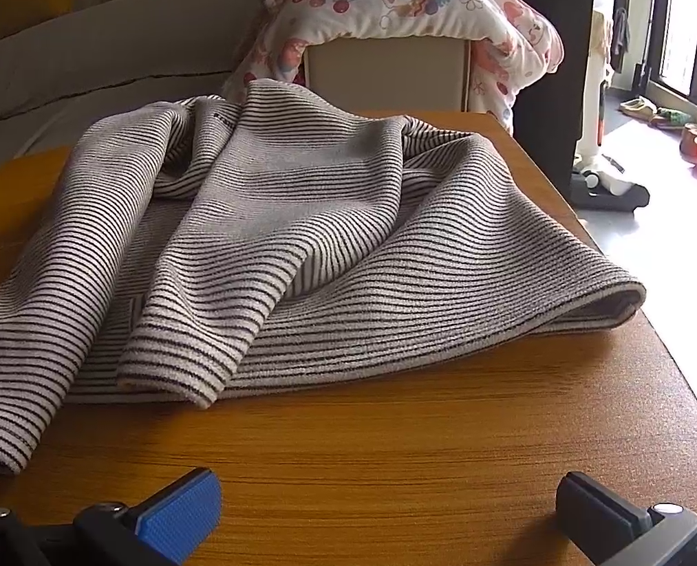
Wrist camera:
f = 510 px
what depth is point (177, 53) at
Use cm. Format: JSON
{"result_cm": 128.9}
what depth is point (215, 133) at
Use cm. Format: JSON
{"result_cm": 34.8}
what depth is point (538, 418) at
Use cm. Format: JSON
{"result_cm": 17.1}
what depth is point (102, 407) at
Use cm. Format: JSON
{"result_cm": 18.4}
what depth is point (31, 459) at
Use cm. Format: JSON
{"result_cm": 16.2}
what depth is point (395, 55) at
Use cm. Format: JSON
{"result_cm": 68.5}
